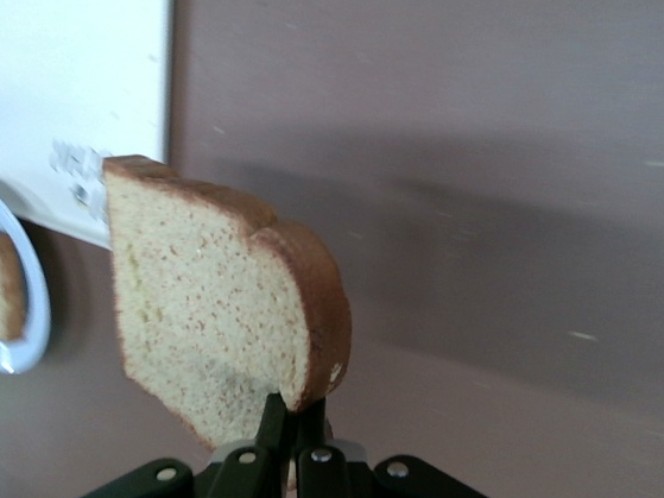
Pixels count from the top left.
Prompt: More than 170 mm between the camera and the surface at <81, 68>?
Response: Yes

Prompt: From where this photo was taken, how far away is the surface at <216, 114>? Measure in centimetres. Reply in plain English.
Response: The surface at <216, 114> sits 35 cm from the camera.

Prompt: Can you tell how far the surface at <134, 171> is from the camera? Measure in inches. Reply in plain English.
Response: Along the camera's viewing axis, the surface at <134, 171> is 7 in out.

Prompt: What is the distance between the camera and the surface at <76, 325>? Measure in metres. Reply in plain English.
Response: The z-distance from the camera to the surface at <76, 325> is 0.48 m.

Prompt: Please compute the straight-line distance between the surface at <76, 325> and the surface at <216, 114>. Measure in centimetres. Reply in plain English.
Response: Measured point to point, the surface at <76, 325> and the surface at <216, 114> are 29 cm apart.

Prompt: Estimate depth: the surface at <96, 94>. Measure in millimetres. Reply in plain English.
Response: The surface at <96, 94> appears at a camera distance of 391 mm.

